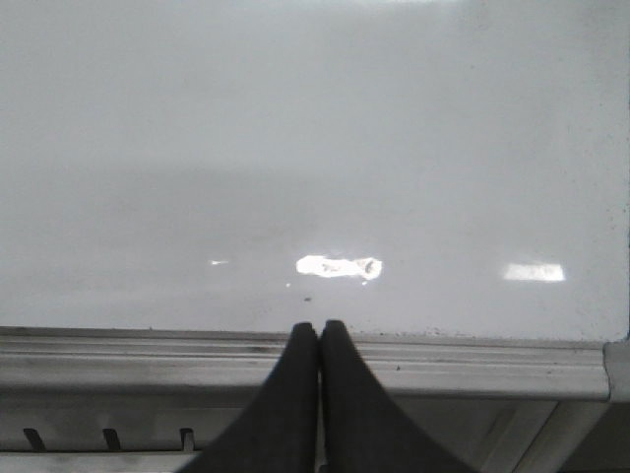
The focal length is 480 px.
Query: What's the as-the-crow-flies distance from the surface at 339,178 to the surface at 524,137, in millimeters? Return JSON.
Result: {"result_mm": 72}
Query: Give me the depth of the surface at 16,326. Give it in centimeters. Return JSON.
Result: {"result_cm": 16.1}
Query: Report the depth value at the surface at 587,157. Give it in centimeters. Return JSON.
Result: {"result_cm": 18.6}
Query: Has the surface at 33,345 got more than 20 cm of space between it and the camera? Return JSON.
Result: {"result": false}
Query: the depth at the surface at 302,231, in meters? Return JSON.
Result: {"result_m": 0.174}
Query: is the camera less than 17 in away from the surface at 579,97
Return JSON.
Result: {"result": true}
